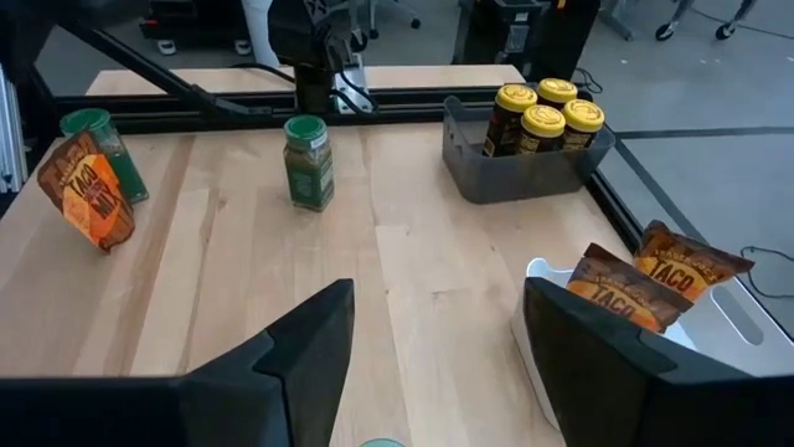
width of the taco packet near 78,180 in scene ... 6.4 cm
the green-lidded jar near 89,119 → the taco packet near 78,180 length ... 7.1 cm
the taco packet near 78,180 longest dimension ... 11.4 cm
the green-lidded jar near 89,119 z-depth ... 41.2 cm
